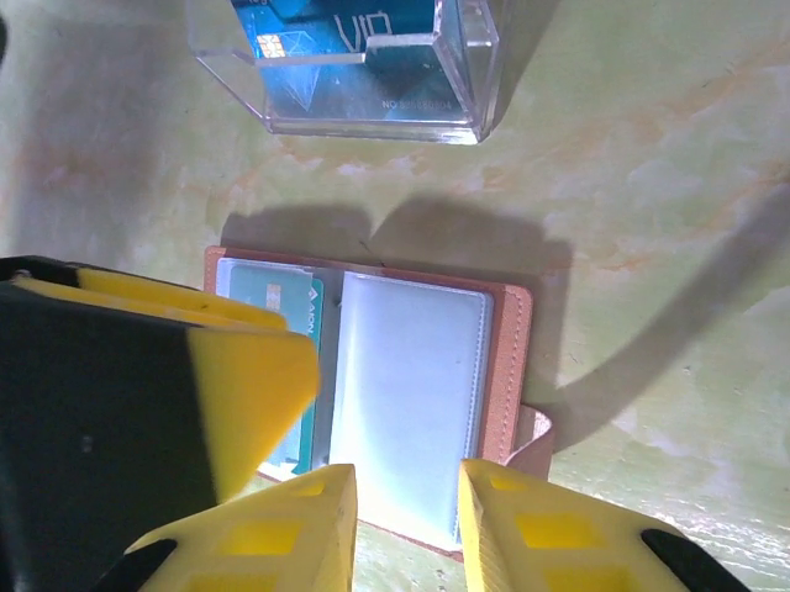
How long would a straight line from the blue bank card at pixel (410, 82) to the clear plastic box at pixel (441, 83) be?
12 millimeters

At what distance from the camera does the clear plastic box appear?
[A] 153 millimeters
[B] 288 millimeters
[A] 153 millimeters

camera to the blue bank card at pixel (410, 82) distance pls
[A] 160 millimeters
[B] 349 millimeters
[A] 160 millimeters

